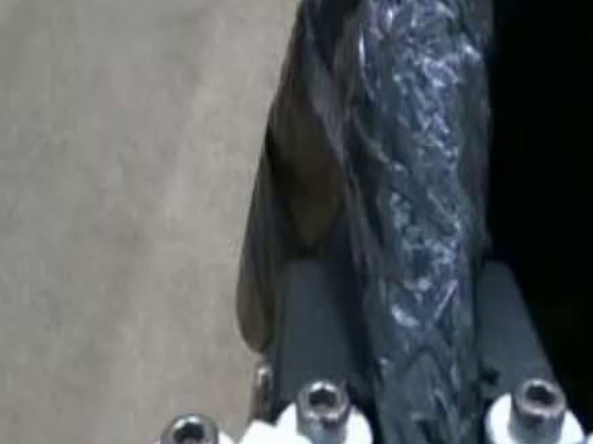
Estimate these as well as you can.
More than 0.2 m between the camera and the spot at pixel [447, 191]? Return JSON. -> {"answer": false}
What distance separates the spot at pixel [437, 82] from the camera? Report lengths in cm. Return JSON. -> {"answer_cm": 10.6}
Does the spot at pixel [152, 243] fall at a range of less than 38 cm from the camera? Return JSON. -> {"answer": false}
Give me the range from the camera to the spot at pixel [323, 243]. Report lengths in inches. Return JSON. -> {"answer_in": 4.8}
